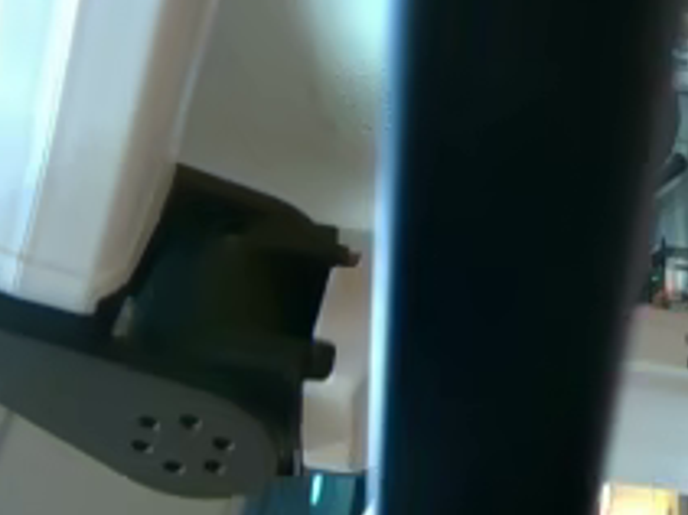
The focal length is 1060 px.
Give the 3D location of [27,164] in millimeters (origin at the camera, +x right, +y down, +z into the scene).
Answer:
(-81, -25, 298)

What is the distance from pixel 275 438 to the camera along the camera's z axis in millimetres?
338

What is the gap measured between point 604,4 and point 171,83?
24.4 centimetres

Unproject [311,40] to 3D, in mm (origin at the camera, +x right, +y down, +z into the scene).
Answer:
(-101, -782, 3873)

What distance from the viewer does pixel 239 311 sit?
0.35 m

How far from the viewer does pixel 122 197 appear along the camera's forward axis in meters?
0.30

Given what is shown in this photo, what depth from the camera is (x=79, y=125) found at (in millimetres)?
286

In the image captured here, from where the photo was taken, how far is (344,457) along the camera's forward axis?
35.6cm

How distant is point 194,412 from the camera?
33.8cm

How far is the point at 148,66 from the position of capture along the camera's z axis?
272mm

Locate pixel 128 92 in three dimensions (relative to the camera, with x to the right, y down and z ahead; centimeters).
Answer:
(-5.2, -4.2, 27.8)

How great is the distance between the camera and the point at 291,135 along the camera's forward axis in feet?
13.61

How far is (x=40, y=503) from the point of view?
405.8cm

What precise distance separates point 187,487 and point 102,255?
87mm
